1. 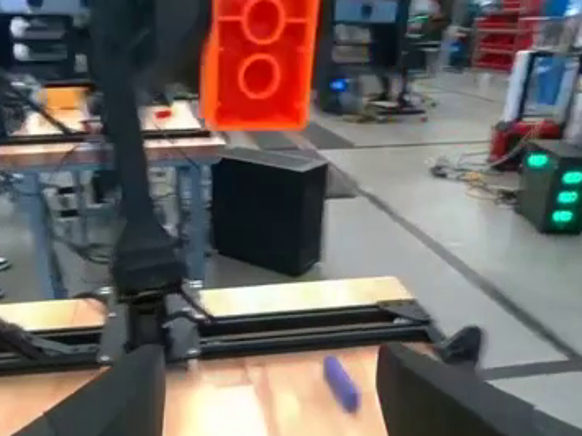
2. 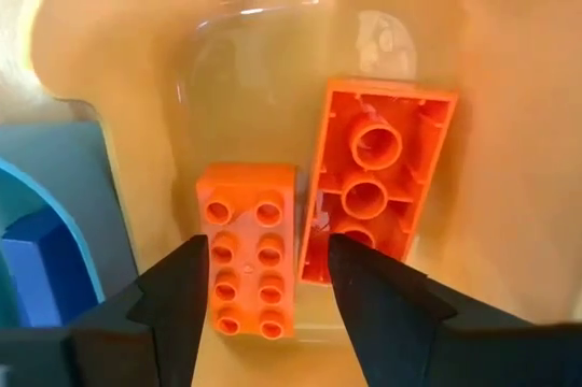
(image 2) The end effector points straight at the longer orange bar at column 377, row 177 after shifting 3.0 centimetres to the right and 2.3 centimetres up.
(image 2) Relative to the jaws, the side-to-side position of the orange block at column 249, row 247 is 0.8 centimetres to the left.
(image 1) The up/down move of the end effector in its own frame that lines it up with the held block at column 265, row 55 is 6.3 centimetres up.
